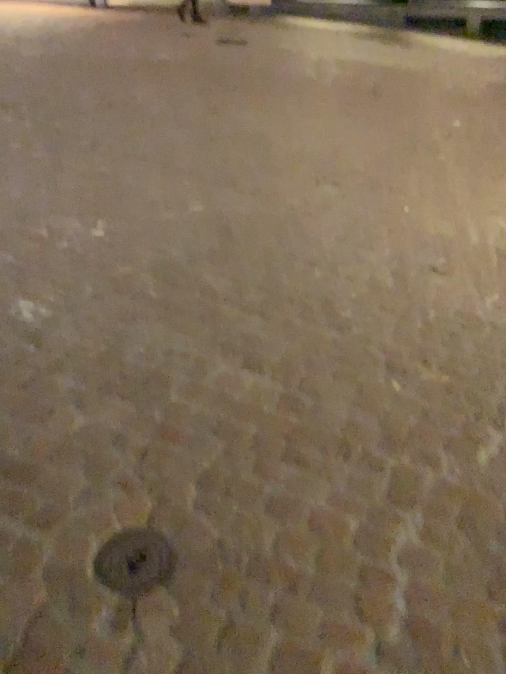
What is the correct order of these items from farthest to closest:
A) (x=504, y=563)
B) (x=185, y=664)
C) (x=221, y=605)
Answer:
(x=504, y=563) > (x=221, y=605) > (x=185, y=664)

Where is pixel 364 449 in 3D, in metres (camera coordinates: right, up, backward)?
(0.33, -0.33, -2.00)

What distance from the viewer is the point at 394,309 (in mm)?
2829

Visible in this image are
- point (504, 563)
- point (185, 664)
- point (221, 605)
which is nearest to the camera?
point (185, 664)

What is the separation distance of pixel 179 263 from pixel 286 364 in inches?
36.7

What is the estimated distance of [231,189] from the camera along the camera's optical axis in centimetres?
410

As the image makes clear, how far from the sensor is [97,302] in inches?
106

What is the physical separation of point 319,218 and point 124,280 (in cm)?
134

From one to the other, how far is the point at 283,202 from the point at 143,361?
1936mm

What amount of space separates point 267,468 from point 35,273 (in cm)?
153

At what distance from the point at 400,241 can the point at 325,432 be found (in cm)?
178

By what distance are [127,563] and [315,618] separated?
0.45m

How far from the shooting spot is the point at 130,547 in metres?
1.62

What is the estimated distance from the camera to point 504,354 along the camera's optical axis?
2579mm

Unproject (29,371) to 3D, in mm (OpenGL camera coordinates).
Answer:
(-737, -113, -2227)

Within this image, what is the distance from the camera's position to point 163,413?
2.08 m

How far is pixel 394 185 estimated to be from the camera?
14.5 feet

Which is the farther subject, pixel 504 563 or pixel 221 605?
pixel 504 563

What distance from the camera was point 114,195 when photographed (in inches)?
151

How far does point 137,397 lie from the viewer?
7.03 ft

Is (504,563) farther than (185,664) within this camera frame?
Yes

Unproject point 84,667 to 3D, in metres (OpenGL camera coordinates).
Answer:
(-0.33, -0.65, -1.34)
